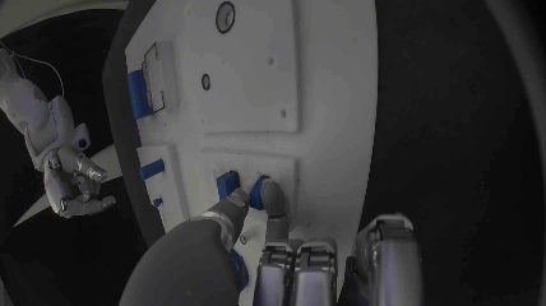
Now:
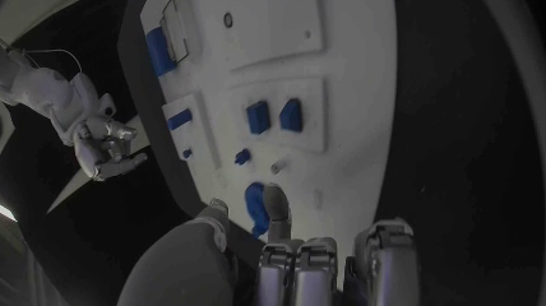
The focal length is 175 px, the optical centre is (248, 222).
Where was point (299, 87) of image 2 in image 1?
[271, 165]
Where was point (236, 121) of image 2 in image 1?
[207, 185]
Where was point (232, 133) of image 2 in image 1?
[203, 195]
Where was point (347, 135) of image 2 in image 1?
[316, 215]
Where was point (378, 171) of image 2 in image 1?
[345, 250]
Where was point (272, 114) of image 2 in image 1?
[242, 186]
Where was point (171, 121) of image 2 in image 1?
[144, 170]
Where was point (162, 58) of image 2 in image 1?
[140, 102]
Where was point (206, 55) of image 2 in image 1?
[182, 111]
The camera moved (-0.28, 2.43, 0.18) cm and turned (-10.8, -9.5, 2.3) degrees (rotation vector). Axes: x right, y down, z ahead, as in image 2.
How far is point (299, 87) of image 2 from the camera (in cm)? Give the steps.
In image 1: (271, 165)
Lens distortion: too large to triangulate
Depth by eye ≈ 12.1 cm
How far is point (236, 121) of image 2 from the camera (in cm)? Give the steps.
In image 1: (207, 185)
Lens distortion: too large to triangulate
Depth by eye ≈ 19.5 cm
